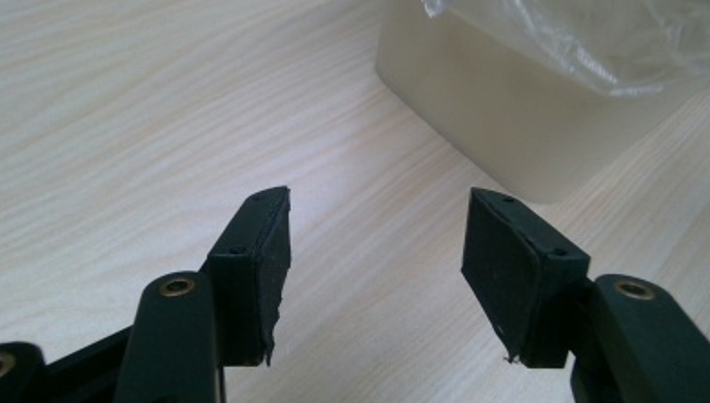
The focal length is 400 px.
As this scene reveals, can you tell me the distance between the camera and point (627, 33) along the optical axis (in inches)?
4.88

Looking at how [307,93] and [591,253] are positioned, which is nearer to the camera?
[591,253]

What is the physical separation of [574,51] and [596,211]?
0.103m

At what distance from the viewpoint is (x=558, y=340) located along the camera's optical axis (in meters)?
0.078

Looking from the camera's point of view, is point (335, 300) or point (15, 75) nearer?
point (335, 300)

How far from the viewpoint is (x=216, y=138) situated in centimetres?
19.9

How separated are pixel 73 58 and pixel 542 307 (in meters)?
0.261

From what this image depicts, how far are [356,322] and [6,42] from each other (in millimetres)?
249

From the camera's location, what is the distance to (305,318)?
0.513 feet

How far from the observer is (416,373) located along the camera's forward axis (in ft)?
0.495

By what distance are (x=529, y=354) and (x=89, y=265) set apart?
16.1 centimetres

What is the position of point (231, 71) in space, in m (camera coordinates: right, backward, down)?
(-0.072, -0.227, -0.076)

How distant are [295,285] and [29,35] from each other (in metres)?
0.219

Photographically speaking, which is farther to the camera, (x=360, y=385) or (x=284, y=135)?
(x=284, y=135)

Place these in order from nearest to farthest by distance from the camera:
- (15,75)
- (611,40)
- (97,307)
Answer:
(611,40) < (97,307) < (15,75)

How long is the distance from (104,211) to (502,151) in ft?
0.608

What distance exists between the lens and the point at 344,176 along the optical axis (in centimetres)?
19.6

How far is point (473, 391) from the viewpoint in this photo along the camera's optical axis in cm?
15.0

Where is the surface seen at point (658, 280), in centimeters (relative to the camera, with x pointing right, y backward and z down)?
(14.2, -18.8, 3.7)

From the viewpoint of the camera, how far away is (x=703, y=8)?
0.111 metres

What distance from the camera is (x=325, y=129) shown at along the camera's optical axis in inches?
8.32

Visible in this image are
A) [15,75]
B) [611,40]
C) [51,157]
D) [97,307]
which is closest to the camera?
[611,40]

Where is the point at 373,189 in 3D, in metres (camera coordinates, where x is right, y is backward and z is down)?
(0.009, -0.194, -0.006)
